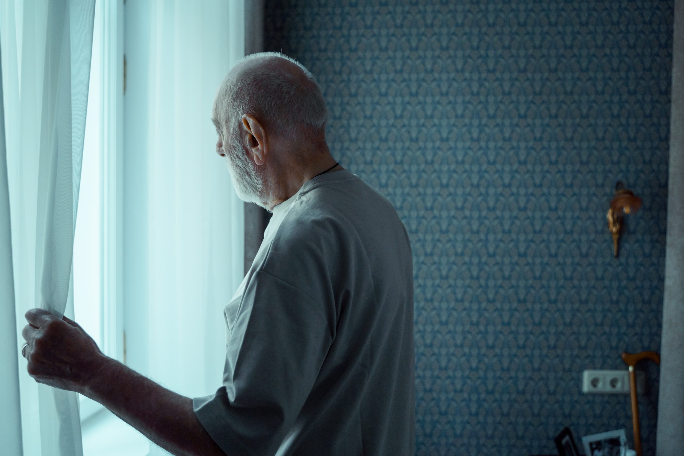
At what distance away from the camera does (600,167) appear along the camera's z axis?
7.16ft

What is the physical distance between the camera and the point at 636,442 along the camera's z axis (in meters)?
2.09

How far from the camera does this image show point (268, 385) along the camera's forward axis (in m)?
0.69

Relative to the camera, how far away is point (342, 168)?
958mm

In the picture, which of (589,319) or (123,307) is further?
(589,319)

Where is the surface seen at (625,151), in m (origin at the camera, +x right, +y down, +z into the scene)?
(1.26, -0.34, 2.18)

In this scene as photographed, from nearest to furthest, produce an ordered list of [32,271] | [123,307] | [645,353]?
1. [32,271]
2. [123,307]
3. [645,353]

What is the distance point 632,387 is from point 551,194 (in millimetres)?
901

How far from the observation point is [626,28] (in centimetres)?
216

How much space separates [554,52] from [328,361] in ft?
6.43

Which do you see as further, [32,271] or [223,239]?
[223,239]

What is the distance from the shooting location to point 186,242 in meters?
1.50

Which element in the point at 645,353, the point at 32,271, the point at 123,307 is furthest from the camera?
the point at 645,353

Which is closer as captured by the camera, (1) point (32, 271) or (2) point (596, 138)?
(1) point (32, 271)

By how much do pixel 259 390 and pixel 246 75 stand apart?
0.57 metres

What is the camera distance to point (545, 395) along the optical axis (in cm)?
221

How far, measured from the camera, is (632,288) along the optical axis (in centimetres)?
219

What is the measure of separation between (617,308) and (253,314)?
2023 millimetres

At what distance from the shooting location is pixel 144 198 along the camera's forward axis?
1.48 metres

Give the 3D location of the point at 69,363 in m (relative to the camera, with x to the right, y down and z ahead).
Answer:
(-0.41, 0.20, 0.73)

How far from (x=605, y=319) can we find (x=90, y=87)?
2214 mm

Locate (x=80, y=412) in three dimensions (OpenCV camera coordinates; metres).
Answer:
(-0.73, 0.52, 1.38)

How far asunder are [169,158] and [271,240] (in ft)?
2.71
